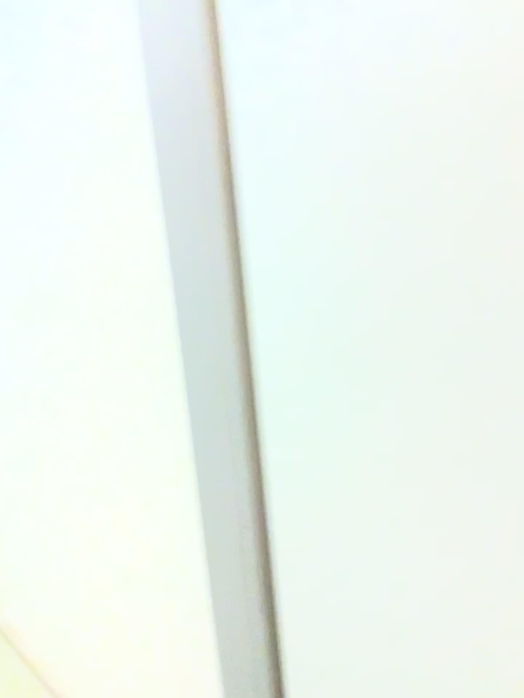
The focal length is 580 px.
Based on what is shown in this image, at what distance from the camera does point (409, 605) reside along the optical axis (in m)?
0.41

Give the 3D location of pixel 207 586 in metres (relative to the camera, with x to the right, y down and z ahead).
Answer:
(-0.08, 0.36, 0.84)

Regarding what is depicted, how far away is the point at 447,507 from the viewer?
1.15 ft

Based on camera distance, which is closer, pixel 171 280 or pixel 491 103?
pixel 491 103

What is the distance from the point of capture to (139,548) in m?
1.15

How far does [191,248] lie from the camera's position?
73 cm

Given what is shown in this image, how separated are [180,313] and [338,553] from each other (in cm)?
39

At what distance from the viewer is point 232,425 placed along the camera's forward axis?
712mm

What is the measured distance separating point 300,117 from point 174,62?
0.92 feet

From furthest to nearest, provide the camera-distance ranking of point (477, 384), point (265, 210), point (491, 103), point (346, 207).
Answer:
1. point (265, 210)
2. point (346, 207)
3. point (477, 384)
4. point (491, 103)

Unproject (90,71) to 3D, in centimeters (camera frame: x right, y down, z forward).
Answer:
(-27, -42, 90)

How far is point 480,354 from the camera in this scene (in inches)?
11.6

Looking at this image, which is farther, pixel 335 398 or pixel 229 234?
pixel 229 234

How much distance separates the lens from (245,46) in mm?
511

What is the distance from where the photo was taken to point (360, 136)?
1.26 ft

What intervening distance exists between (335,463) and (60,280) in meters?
0.81

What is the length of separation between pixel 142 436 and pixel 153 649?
1.65ft

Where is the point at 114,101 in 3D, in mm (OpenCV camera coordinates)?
(-220, -363, 874)

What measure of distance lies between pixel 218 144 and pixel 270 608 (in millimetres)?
553

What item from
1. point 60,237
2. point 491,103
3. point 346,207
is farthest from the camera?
point 60,237

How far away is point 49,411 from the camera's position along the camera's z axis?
1.30m

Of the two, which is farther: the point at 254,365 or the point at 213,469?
the point at 213,469

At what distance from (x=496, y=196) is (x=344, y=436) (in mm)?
250
